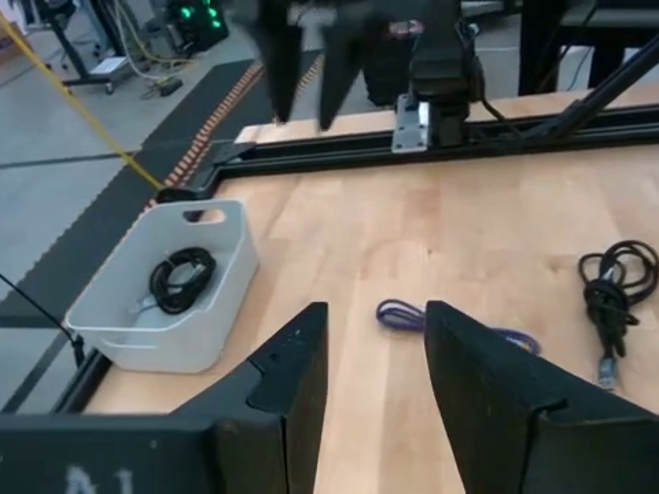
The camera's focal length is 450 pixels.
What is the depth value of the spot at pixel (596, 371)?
Depth: 0.37 m.
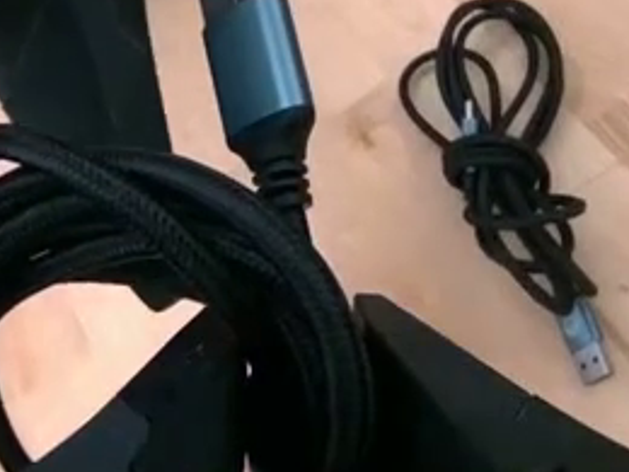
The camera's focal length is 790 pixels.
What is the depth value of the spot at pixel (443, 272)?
Depth: 0.33 m.
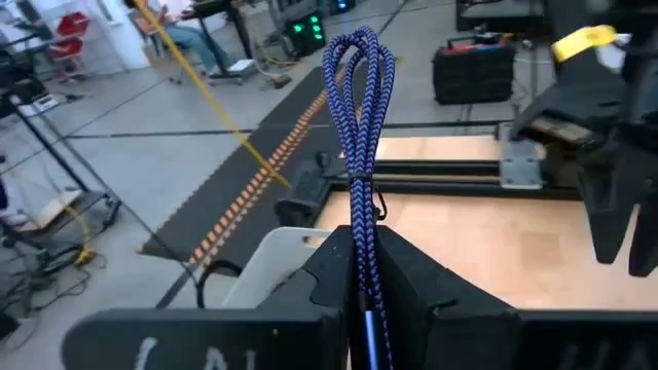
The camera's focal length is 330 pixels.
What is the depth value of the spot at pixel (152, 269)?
Depth: 1.88 m.
